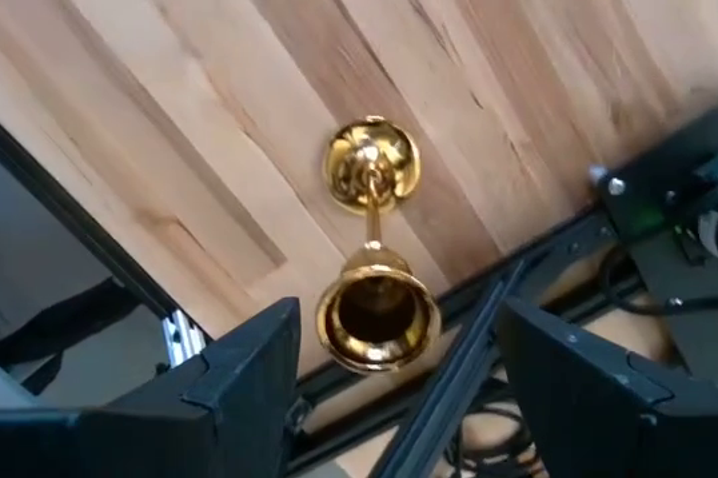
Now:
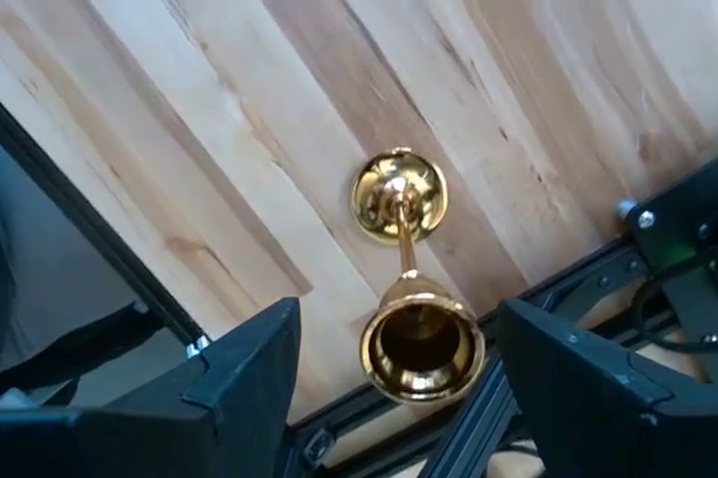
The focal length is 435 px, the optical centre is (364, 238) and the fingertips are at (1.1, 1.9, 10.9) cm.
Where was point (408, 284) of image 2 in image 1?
[368, 255]
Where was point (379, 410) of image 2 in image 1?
[352, 379]
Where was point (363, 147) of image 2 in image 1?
[334, 115]
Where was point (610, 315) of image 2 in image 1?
[580, 281]
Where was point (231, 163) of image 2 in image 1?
[197, 132]
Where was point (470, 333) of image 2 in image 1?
[424, 303]
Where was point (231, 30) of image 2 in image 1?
out of view
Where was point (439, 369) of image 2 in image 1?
[395, 340]
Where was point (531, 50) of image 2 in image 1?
[505, 14]
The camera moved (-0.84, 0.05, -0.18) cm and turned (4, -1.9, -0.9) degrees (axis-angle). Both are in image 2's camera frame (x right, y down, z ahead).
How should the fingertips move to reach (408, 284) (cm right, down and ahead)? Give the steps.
Match in image 1: (368, 255)
Lens distortion: small
Without the rotation = (368, 255) rotated by (-4, 1.9, 0.9) degrees = (382, 286)
Disparity in x = 382 - 408 = -26 px
Pixels from centre = 382 - 364 = 18 px
Depth = (focal length * move right - pixels from centre * move ahead) / disparity = (435 * (-0.84) - 18 * (-0.18)) / (-26) = (-365.4 - (-3.24)) / (-26) = -362.16 / (-26) = 13.9 cm
Right of the camera = (x - centre x) * depth / focal length = (408 - 364) * 13.9 / 435 = 1.4 cm
Down from the camera = (y - centre y) * depth / focal length = (284 - 238) * 13.9 / 435 = 1.5 cm
Offset = (right, down, depth) - fingertips = (1.4, 1.5, 13.9) - (1.1, 1.9, 10.9) = (0.3, -0.4, 3.0) cm
Between the fingers? no
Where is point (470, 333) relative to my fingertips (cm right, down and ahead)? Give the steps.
Match in image 1: (424, 303)
Lens distortion: small
Without the rotation = (424, 303) rotated by (-4, 1.9, 0.9) degrees = (438, 336)
Disparity in x = 438 - 470 = -32 px
Pixels from centre = 438 - 364 = 74 px
Depth = (focal length * move right - pixels from centre * move ahead) / disparity = (435 * (-0.84) - 74 * (-0.18)) / (-32) = (-365.4 - (-13.32)) / (-32) = -352.08 / (-32) = 11.0 cm
Right of the camera = (x - centre x) * depth / focal length = (470 - 364) * 11.0 / 435 = 2.7 cm
Down from the camera = (y - centre y) * depth / focal length = (333 - 238) * 11.0 / 435 = 2.4 cm
Offset = (right, down, depth) - fingertips = (2.7, 2.4, 11.0) - (1.1, 1.9, 10.9) = (1.6, 0.5, 0.1) cm
Between the fingers? yes
